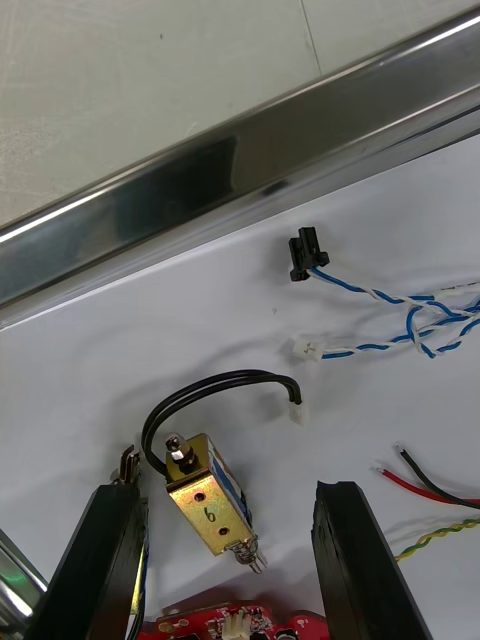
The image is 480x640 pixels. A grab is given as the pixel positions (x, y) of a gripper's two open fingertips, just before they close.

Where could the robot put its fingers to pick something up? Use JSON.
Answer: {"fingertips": [[167, 527], [274, 475]]}

